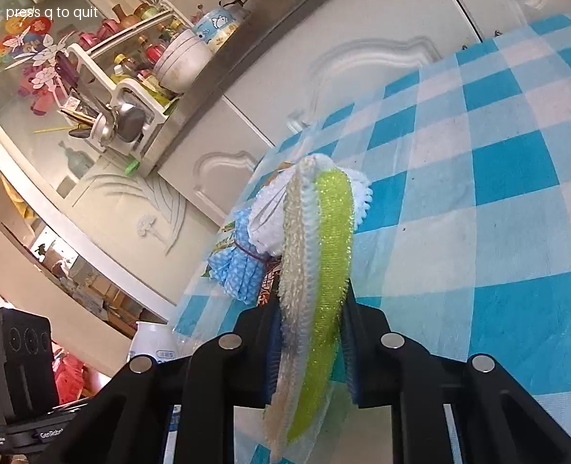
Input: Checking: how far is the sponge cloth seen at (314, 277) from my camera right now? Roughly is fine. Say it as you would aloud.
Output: nine centimetres
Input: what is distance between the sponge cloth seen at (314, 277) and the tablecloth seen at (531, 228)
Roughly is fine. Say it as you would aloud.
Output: twelve centimetres
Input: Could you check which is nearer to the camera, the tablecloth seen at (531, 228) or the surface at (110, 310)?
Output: the tablecloth seen at (531, 228)
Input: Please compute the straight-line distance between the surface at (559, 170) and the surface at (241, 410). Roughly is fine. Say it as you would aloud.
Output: twenty-six centimetres
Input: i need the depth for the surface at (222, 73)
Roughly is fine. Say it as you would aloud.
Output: forty-three centimetres
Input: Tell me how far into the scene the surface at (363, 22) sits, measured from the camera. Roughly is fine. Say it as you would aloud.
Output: thirty-one centimetres
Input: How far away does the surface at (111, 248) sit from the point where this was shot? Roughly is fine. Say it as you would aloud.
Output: seventy-five centimetres
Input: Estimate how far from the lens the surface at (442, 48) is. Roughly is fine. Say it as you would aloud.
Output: twenty-nine centimetres
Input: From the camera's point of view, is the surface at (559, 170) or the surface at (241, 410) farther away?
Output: the surface at (241, 410)
